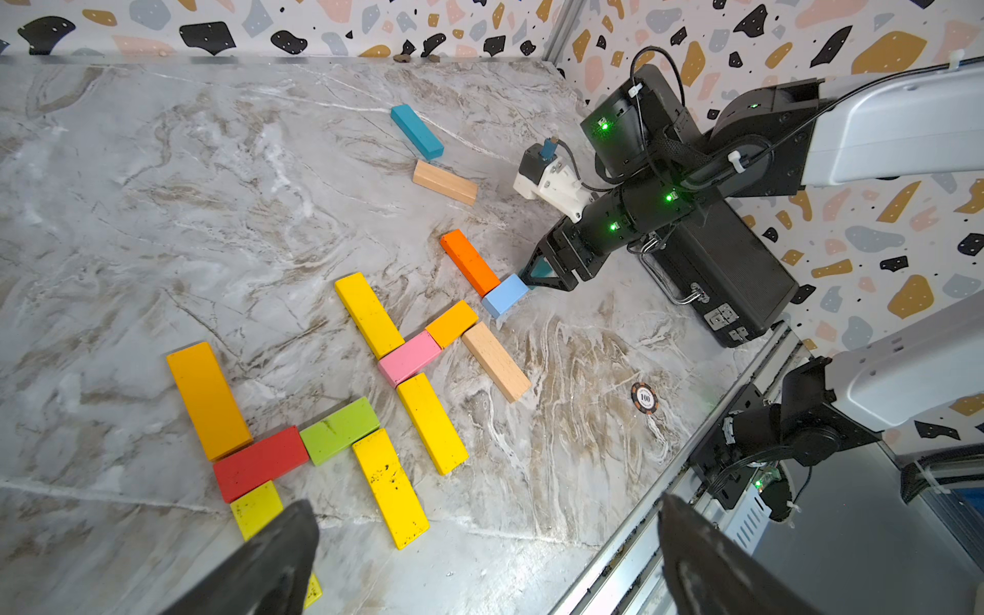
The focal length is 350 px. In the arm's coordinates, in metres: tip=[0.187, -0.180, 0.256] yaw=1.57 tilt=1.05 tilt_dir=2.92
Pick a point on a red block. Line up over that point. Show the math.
Red block: pixel (260, 463)
Going straight down, the gripper lands at: (382, 531)
Error right in the image ~ -0.101 m
Error up in the image ~ 0.042 m
Image right, in the arm's axes = (cos(yaw), sin(yaw)) = (cos(1.57), sin(1.57)) = (0.001, 1.000)
Image up, in the arm's axes = (-sin(yaw), cos(yaw)) = (-1.000, 0.001)
Move = error right * image right + error up * image up = -0.101 * (0.001, 1.000) + 0.042 * (-1.000, 0.001) = (-0.042, -0.101) m
New position = tip + move = (0.187, -0.180) + (-0.042, -0.101) = (0.145, -0.281) m
Length of the move = sqrt((-0.042)**2 + (-0.101)**2) = 0.109 m
Lined up before moving (within 0.02 m)? 0.109 >= 0.02, so no
